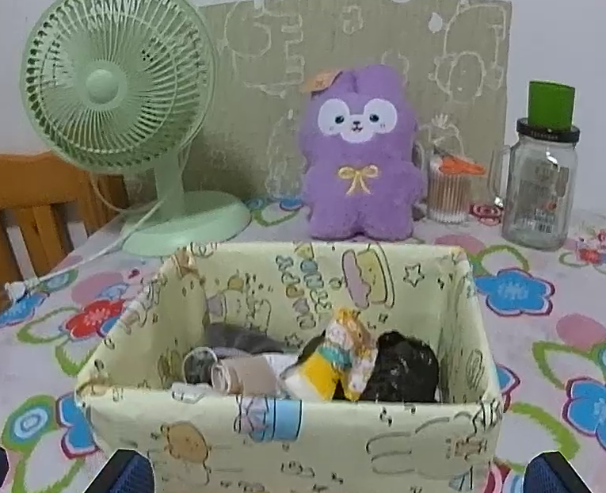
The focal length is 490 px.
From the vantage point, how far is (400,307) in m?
0.318

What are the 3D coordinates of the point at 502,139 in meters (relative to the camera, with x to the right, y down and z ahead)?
(0.259, -0.149, 0.597)

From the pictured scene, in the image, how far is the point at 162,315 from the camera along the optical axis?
0.289 m

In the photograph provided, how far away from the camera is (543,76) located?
549 millimetres

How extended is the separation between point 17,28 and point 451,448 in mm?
839

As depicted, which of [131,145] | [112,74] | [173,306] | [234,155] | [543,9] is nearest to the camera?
[173,306]

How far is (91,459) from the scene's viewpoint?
0.926ft

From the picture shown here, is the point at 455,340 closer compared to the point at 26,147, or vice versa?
the point at 455,340

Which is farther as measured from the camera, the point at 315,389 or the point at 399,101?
the point at 399,101

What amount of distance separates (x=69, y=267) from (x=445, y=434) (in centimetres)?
51.0

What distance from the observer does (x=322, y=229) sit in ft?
1.804

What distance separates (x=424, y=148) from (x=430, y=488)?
1.658 ft

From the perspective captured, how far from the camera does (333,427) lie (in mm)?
181

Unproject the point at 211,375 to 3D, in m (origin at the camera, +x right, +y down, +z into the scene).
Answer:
(-0.053, 0.072, 0.268)

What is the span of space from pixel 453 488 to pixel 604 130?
1.850 feet

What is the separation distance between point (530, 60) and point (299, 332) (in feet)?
1.534

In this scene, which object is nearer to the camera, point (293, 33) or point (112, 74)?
point (112, 74)

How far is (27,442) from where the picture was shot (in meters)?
0.297

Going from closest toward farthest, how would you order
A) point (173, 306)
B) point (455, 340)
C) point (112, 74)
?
1. point (455, 340)
2. point (173, 306)
3. point (112, 74)

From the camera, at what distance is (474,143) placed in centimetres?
60.9

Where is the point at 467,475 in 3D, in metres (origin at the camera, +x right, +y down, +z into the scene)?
(0.072, 0.099, 0.188)

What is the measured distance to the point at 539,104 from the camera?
45.6cm

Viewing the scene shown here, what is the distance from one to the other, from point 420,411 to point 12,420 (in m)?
0.319
